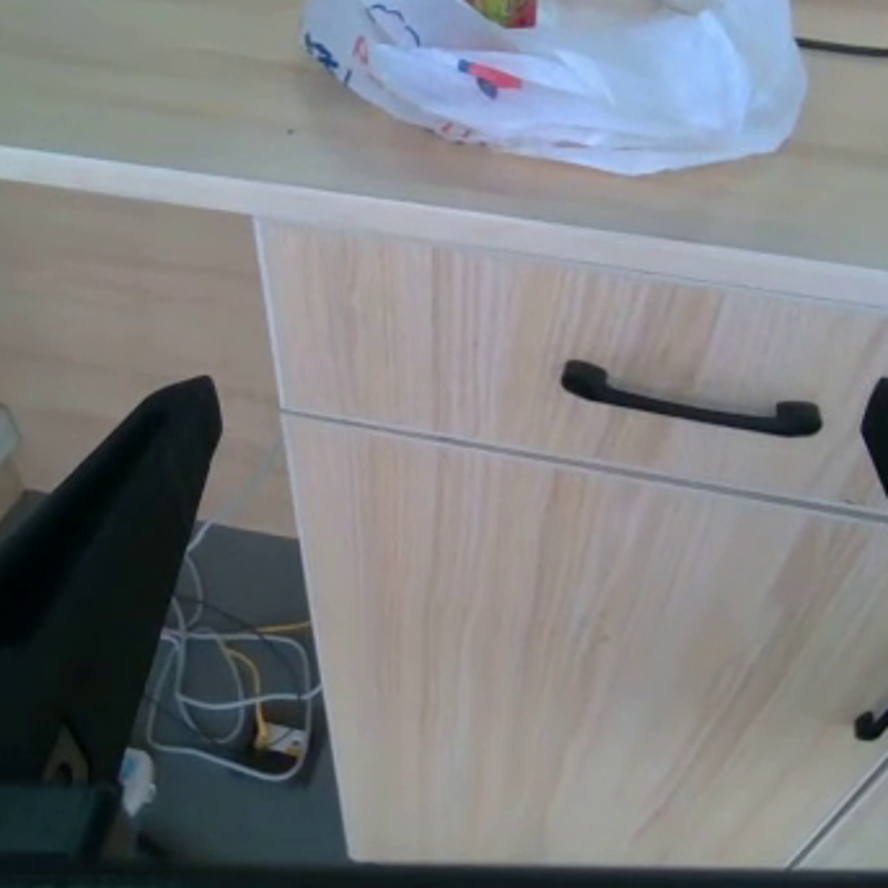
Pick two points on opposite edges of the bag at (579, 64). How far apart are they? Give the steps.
True span ≈ 24.3 cm
Edges: (324, 64), (801, 64)
Span in pixels = 801 - 324 = 477 px
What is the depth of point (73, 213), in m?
1.00
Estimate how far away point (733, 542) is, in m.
0.50
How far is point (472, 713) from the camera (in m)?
0.70
